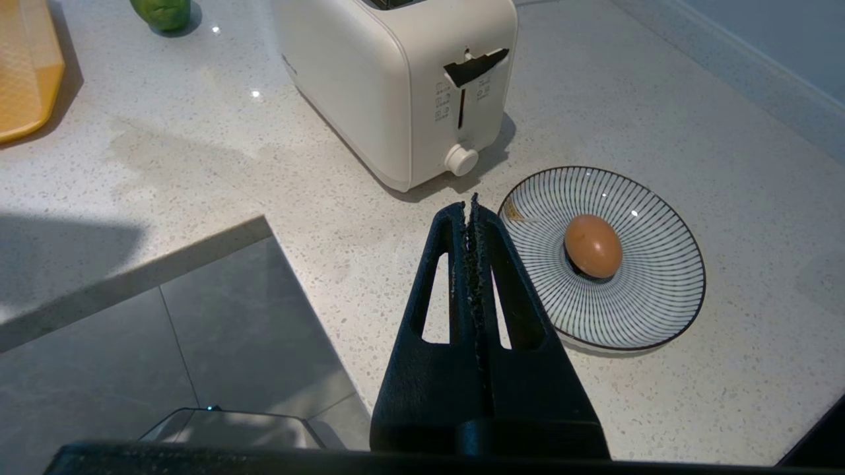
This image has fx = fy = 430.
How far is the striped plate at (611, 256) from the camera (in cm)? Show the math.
Physical size ~ 18.1 cm
Endpoints: (567, 167), (656, 347)
Apparent size = sqrt((656 - 567)**2 + (347 - 167)**2) = 201 px
Depth = focal length * physical size / apparent size = 430 * 18.1 / 201 = 38.7 cm
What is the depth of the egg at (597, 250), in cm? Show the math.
Physical size ~ 5.5 cm
Endpoints: (570, 222), (617, 270)
Apparent size = sqrt((617 - 570)**2 + (270 - 222)**2) = 67 px
Depth = focal length * physical size / apparent size = 430 * 5.5 / 67 = 35.3 cm
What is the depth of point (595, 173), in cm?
41.5
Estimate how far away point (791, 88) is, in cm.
50.9
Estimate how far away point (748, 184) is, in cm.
46.3
